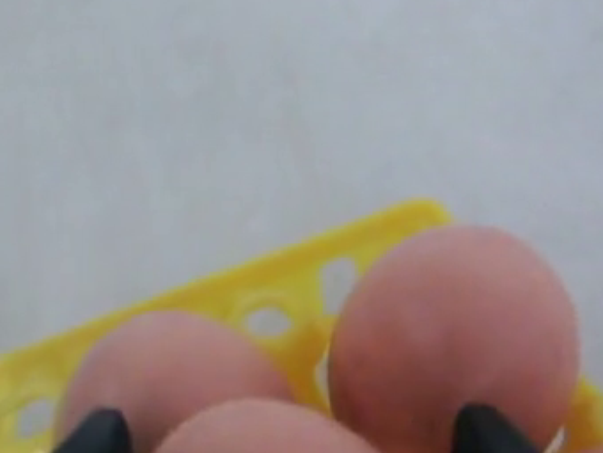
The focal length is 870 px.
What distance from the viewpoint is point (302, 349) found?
16.8 centimetres

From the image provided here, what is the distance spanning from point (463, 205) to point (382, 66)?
0.235ft

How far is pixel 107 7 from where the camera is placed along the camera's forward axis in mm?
343

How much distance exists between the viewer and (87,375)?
138 millimetres

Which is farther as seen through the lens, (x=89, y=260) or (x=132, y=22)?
(x=132, y=22)

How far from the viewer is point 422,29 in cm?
31.3

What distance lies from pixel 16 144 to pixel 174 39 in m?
0.07

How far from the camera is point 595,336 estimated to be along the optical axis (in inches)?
8.57

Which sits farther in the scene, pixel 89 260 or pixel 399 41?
pixel 399 41

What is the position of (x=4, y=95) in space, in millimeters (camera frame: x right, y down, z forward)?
(-105, -47, 311)

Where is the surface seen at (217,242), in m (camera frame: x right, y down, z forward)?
(-0.024, 0.005, 0.252)

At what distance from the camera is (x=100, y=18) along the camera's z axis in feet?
1.11

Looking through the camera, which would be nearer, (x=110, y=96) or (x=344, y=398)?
(x=344, y=398)

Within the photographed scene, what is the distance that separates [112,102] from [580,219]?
0.524 ft

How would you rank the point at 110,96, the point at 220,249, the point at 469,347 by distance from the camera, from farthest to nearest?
1. the point at 110,96
2. the point at 220,249
3. the point at 469,347

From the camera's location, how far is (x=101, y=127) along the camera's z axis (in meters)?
0.29

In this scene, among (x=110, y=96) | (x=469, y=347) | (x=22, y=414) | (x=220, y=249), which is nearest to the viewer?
(x=469, y=347)

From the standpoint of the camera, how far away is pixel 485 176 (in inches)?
10.22

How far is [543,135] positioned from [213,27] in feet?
0.43

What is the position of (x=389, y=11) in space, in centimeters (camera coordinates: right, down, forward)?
(3.2, -7.9, 32.3)

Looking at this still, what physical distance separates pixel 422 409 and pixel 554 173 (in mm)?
135

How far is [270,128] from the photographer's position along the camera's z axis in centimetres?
28.5

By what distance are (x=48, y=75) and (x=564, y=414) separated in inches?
9.19
